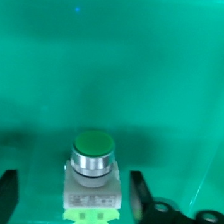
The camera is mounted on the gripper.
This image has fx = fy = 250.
In the wrist-mounted camera's picture, how far above or below the tool's aim does the green-capped button located at <91, 178> appear? [mm] Count down as positive.
-10
Tell me if the green-capped button located at <91, 178> is further right than the fingers. Write 1 for yes and 0 for no.
1
